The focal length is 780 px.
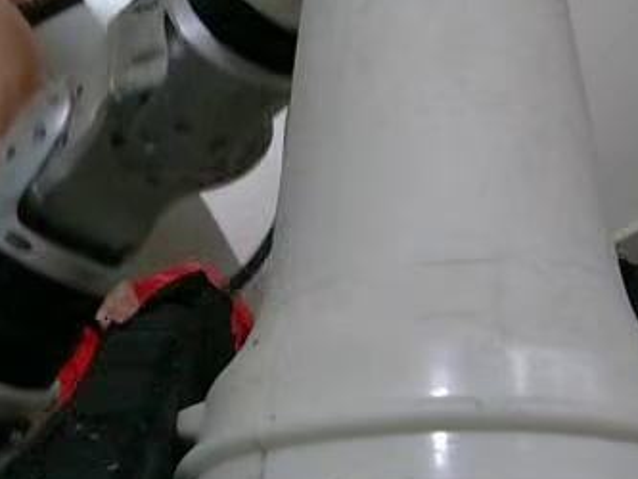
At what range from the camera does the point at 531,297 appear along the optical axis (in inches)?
2.42

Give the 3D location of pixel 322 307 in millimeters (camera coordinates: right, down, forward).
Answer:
(0, 6, 66)

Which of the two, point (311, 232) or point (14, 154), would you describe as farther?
point (14, 154)

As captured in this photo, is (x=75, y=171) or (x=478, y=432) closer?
(x=478, y=432)

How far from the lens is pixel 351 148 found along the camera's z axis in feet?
0.238

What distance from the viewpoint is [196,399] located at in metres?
0.079

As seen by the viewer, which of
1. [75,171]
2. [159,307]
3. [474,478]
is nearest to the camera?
[474,478]

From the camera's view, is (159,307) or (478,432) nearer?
(478,432)

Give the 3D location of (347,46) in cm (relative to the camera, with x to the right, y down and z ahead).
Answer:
(0.3, -2.0, 8.0)

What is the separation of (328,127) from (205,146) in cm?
17.3

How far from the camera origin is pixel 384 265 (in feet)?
0.212

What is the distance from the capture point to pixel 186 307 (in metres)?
0.091

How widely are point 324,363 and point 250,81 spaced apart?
171 millimetres

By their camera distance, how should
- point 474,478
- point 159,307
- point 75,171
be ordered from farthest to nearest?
point 75,171 → point 159,307 → point 474,478

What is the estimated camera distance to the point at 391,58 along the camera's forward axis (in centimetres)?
7.5

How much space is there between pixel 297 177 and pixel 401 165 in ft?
0.041

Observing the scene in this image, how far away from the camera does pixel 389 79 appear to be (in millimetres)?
74

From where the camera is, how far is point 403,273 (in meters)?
0.064

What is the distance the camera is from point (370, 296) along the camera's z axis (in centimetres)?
6.4

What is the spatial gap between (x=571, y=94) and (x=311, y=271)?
30 millimetres

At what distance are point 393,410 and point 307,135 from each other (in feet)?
0.103

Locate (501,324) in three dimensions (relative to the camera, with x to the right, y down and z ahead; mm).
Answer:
(14, 7, 60)
